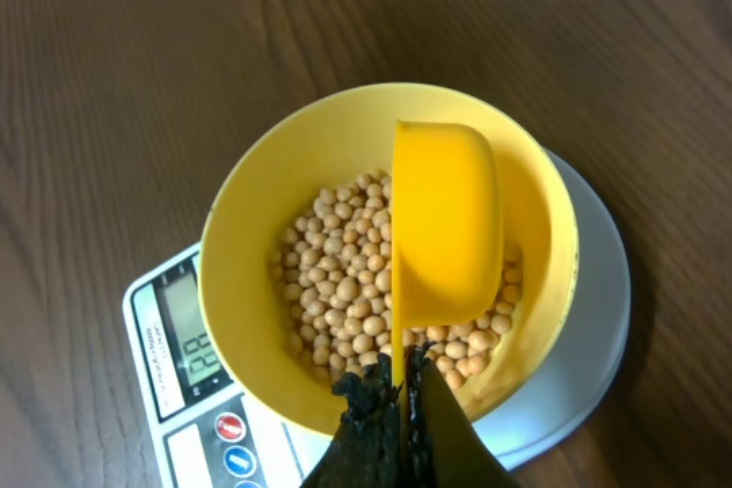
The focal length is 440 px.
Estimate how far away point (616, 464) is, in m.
0.176
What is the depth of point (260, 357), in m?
0.146
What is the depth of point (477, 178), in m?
0.114
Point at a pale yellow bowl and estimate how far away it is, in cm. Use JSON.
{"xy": [328, 143], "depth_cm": 17.2}
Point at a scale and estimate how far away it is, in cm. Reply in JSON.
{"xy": [225, 445], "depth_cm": 18.3}
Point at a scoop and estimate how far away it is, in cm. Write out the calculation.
Pixel: (445, 205)
Edges: (393, 253), (501, 254)
Size in the image = sqrt((501 - 393)^2 + (254 - 253)^2) = 108 px
True size ≈ 2.9 cm
Depth = focal length * true size / size in the image = 440 * 2.9 / 108 = 11.8 cm
